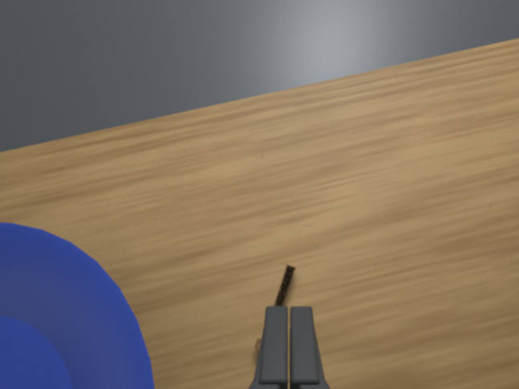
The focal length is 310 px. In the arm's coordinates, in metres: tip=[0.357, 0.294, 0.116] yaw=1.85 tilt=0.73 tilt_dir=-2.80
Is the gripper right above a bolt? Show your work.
Bolt: pixel (281, 293)
Spot straight below the gripper: (291, 328)
Offset right in the image ≈ -0.004 m
Offset up in the image ≈ 0.015 m
Image right, in the arm's axes = (cos(yaw), sin(yaw)) = (cos(1.85), sin(1.85)) = (-0.276, 0.961)
Image up, in the arm's axes = (-sin(yaw), cos(yaw)) = (-0.961, -0.276)
Move = offset right × image right + offset up × image up = -0.004 × (-0.276, 0.961) + 0.015 × (-0.961, -0.276) = (-0.013, -0.008) m
Goal = tip + move = (0.357, 0.294) + (-0.013, -0.008) = (0.344, 0.286) m
Distance to move = √((-0.013)² + (-0.008)²) = 0.015 m
Lined up (within 0.02 m)? 0.015 < 0.02, so yes
